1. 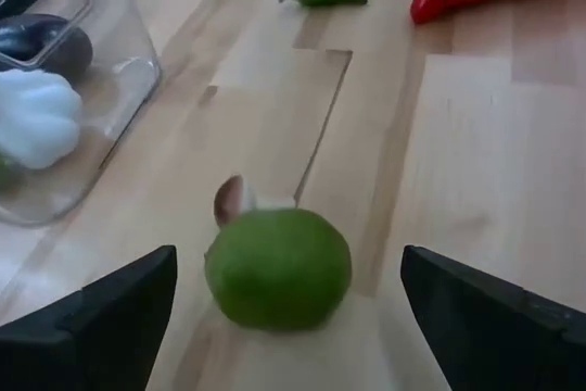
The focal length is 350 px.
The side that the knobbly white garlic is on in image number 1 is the left.
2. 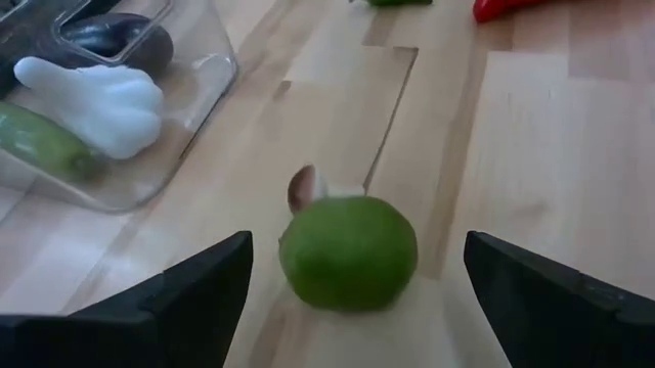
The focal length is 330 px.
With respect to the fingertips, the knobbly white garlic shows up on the left side of the frame.
